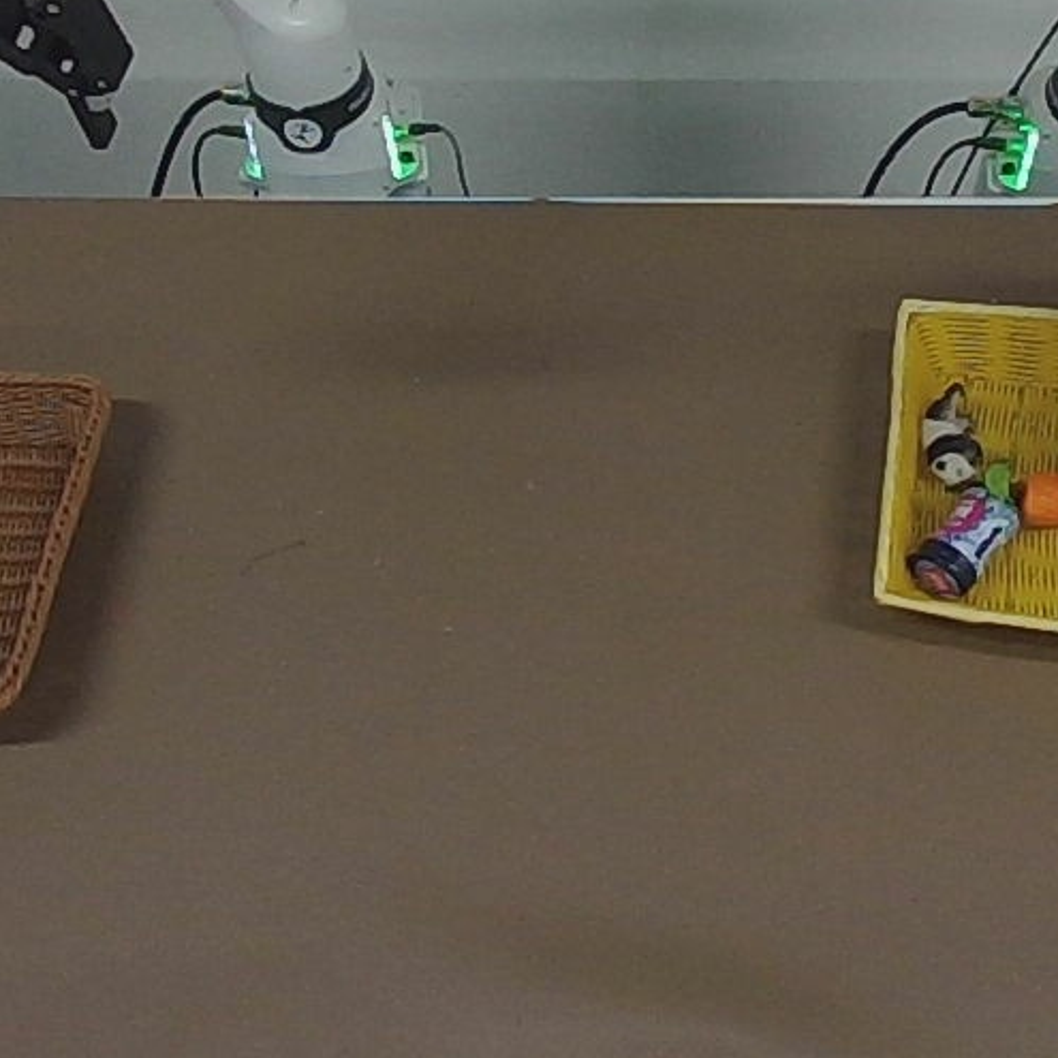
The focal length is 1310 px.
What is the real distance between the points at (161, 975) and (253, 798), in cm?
12.2
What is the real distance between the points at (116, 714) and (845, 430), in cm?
59.7
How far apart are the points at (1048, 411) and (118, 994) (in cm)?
80.3
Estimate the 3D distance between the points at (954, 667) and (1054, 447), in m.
0.221
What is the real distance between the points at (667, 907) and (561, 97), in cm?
136.0
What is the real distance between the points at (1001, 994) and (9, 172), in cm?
189.5
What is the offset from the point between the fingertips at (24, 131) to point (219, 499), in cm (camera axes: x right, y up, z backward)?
-1.1, -21.4, -33.0
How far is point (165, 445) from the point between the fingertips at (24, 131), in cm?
40.3
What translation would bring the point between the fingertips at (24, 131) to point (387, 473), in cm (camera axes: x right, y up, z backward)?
12.0, -19.4, -34.6
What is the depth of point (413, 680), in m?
0.954
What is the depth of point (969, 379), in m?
1.107
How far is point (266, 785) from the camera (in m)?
0.903
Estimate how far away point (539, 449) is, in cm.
107.5
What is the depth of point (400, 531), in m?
1.029
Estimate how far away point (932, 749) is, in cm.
92.6
